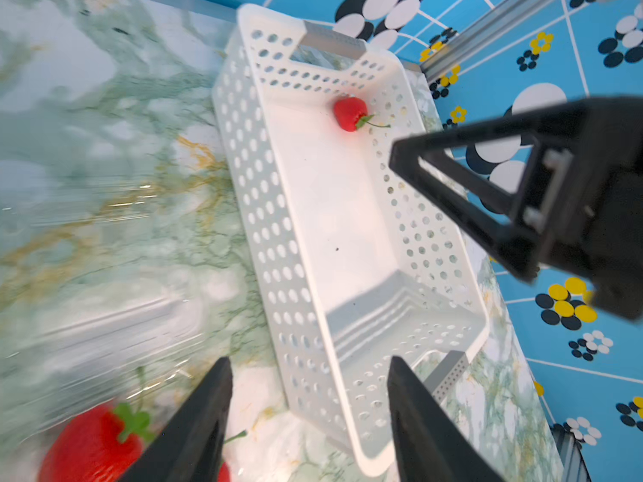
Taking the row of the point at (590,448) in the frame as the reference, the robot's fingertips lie above it.
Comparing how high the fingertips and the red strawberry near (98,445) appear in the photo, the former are higher.
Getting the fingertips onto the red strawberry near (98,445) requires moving 0.102 m left, 0.072 m down and 0.015 m forward.
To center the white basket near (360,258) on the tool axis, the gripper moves 0.064 m right and 0.104 m down.
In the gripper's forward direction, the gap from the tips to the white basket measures 0.205 m.
